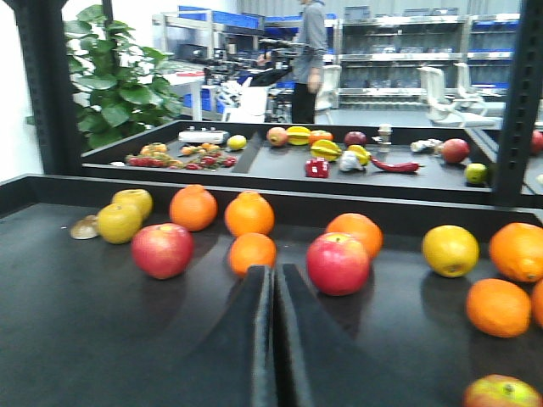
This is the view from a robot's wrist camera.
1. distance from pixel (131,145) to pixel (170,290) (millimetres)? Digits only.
918
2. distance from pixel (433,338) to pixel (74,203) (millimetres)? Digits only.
861
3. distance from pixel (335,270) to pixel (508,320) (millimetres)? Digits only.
222
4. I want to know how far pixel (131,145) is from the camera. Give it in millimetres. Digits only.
1468
